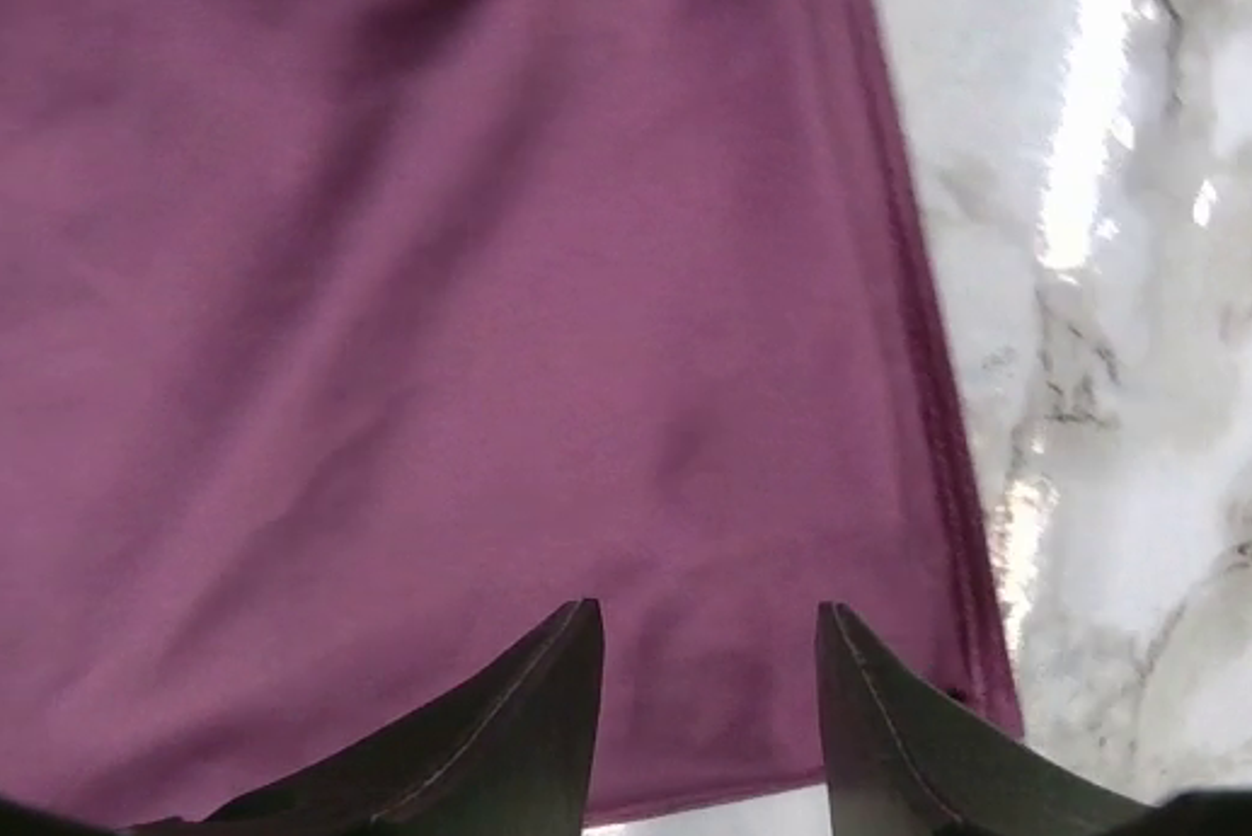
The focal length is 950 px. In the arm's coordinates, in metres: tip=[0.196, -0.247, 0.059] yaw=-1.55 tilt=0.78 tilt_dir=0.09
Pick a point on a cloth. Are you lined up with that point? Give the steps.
Cloth: at (446, 275)
Where the gripper would land if lowered straight down: (729, 572)
Gap right in the image ≈ -0.058 m
Gap up in the image ≈ 0.062 m
Image right, in the arm's axes = (cos(yaw), sin(yaw)) = (cos(-1.55), sin(-1.55)) = (0.021, -1.000)
Image up, in the arm's axes = (-sin(yaw), cos(yaw)) = (1.000, 0.021)
Move = gap right · image right + gap up · image up = -0.058 · (0.021, -1.000) + 0.062 · (1.000, 0.021) = (0.061, 0.059) m
New position = tip + move = (0.196, -0.247) + (0.061, 0.059) = (0.257, -0.188) m
Distance to move = √(0.061² + 0.059²) = 0.085 m
Lined up (within 0.02 m)? 0.085 ≥ 0.02, so no
